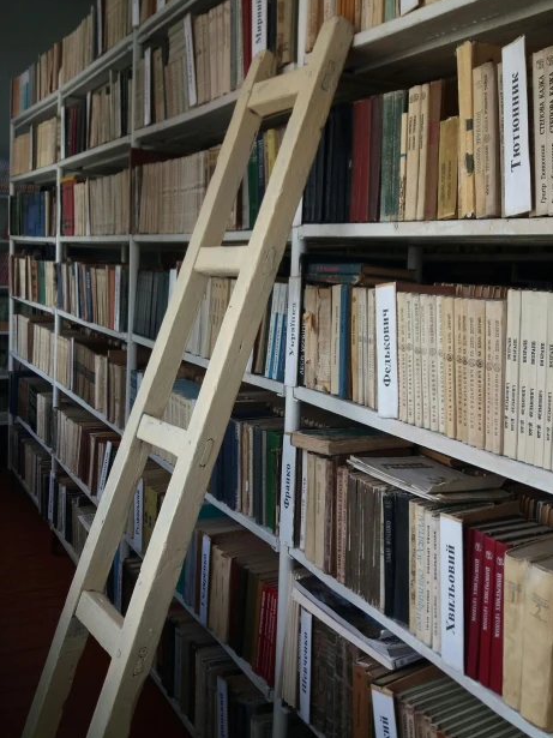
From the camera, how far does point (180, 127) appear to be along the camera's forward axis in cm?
223

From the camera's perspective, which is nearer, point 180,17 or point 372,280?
point 372,280

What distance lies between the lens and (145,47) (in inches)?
96.6

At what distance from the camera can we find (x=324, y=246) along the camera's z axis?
69.3 inches

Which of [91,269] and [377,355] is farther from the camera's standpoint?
[91,269]

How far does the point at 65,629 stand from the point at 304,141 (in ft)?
3.75

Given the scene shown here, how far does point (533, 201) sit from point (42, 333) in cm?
319

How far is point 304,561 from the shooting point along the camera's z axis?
1517mm

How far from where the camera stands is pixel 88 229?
3048mm

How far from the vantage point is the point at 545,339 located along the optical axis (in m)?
0.97

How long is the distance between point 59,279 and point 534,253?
2251 millimetres

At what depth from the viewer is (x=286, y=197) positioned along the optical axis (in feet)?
4.25

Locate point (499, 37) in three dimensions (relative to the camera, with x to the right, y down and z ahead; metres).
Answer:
(0.39, -0.58, 1.19)

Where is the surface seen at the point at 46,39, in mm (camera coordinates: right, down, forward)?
(-1576, -2257, 4675)

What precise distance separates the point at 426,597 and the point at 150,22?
202 cm

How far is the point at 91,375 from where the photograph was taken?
2.92 meters

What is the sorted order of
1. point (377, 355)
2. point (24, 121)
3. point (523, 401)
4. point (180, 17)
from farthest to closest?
point (24, 121) > point (180, 17) > point (377, 355) > point (523, 401)

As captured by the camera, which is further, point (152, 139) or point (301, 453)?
point (152, 139)

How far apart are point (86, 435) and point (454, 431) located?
218 centimetres

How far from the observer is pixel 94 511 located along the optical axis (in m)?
3.04

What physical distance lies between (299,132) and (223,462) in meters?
0.91

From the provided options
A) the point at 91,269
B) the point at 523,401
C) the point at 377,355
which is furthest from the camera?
the point at 91,269

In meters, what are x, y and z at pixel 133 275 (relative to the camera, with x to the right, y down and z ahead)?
(-0.51, -0.33, 2.46)
